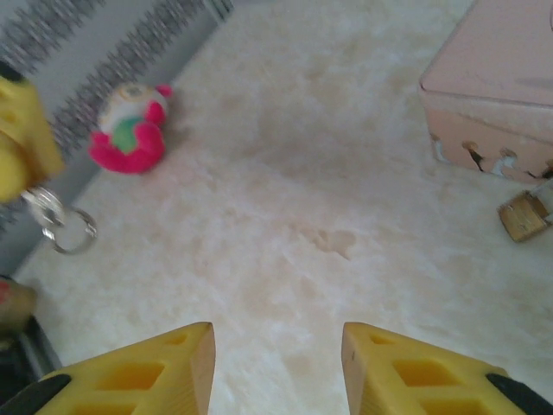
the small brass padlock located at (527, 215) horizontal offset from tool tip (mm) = 178 to the right
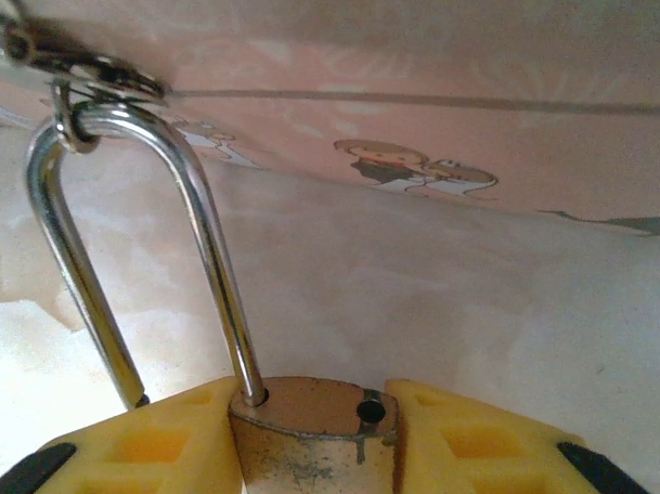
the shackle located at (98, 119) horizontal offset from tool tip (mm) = 29 to the left
